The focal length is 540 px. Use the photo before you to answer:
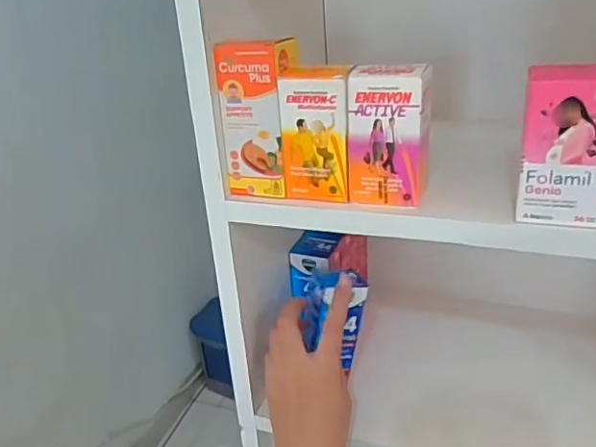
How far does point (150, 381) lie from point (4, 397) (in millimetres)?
541

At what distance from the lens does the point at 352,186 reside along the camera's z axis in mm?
385

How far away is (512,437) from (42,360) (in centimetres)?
125.6

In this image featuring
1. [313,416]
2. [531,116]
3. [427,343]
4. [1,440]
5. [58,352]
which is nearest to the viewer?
[531,116]

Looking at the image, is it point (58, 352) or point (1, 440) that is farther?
point (58, 352)

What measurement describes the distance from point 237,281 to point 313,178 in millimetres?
115

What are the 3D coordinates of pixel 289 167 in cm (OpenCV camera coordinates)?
(-0.6, -4.0, 39.3)

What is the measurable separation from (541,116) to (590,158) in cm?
3.7

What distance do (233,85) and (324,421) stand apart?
266 millimetres

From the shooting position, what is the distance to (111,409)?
1.602 meters

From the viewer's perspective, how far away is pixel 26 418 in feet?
4.388

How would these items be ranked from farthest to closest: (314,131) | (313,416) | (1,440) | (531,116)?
(1,440) > (313,416) > (314,131) > (531,116)

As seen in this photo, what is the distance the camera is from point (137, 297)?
171.4cm

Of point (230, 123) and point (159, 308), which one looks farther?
point (159, 308)

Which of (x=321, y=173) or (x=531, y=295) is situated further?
(x=531, y=295)

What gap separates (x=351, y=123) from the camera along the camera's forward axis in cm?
36.6

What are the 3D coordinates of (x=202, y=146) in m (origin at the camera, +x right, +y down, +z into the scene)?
(-0.071, -0.058, 0.405)

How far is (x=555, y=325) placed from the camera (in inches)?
22.75

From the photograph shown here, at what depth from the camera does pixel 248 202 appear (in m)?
0.416

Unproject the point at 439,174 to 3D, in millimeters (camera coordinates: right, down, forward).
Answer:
(147, -51, 566)

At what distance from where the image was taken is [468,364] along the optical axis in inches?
21.18

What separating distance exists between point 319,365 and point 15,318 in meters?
1.133

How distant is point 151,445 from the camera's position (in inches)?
70.16
